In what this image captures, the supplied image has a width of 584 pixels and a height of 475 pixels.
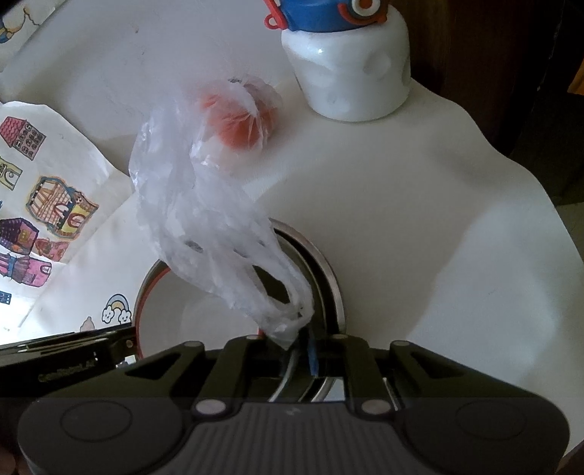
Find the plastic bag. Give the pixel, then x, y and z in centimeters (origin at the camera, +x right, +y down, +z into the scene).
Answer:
(200, 205), at (-4.2, -1.5, 12.4)

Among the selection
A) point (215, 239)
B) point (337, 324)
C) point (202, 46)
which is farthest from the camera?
point (202, 46)

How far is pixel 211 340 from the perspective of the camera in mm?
140

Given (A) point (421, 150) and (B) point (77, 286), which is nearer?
(A) point (421, 150)

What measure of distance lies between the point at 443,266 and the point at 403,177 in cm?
7.8

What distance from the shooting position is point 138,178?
0.481 ft

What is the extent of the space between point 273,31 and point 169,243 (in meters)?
0.269

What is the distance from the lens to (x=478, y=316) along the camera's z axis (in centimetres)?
15.7

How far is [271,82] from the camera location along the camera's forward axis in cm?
30.4

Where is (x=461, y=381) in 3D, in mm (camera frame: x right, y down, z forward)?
(45, 37, 57)

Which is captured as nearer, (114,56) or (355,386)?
(355,386)

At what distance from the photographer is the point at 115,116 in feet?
0.781

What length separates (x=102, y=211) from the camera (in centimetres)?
30.9

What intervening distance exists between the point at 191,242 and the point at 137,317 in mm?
71

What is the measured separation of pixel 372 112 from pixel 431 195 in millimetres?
95

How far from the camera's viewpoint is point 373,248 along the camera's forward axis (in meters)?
0.200

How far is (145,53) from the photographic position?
0.673 ft

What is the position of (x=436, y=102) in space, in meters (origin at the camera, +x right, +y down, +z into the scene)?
(0.139, -0.135, 0.226)
